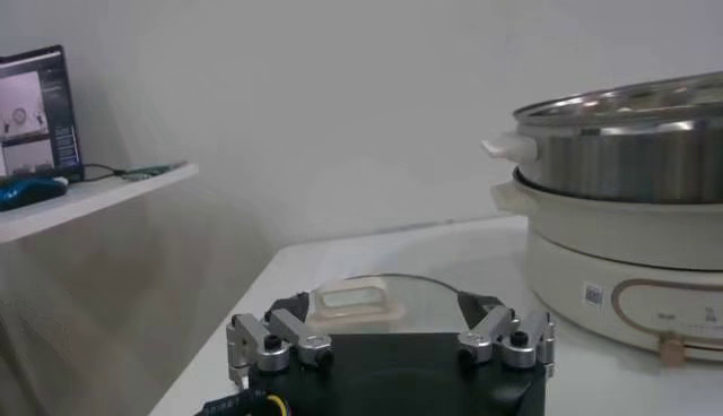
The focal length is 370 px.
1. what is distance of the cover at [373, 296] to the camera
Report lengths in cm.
The depth is 43.1 centimetres.
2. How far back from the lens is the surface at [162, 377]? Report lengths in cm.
Close to 94.8 centimetres.
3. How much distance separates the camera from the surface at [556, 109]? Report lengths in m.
It's roughly 0.475 metres from the lens.
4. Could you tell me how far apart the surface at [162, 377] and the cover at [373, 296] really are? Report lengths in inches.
~32.0 inches
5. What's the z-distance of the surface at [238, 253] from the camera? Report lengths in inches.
Close to 32.3 inches.
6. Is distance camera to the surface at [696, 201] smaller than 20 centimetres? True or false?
false
